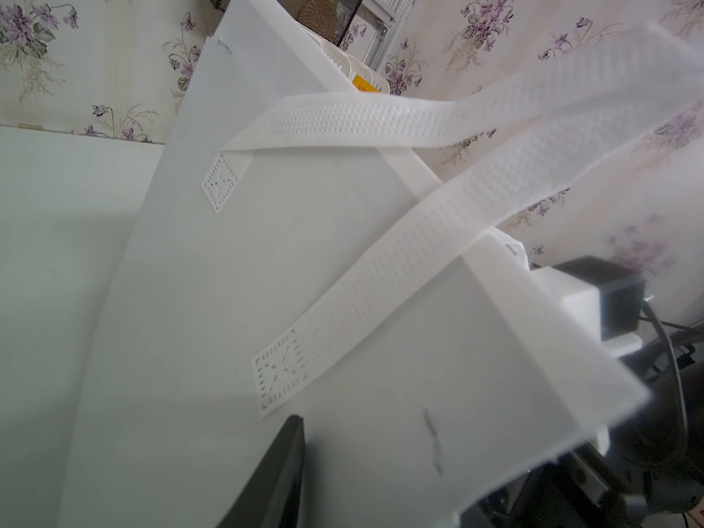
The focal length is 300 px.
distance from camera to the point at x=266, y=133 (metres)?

0.124 m.

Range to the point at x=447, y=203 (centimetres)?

7.3 cm.

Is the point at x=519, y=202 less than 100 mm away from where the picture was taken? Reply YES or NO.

YES.

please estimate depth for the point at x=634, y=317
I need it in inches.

5.3 in.

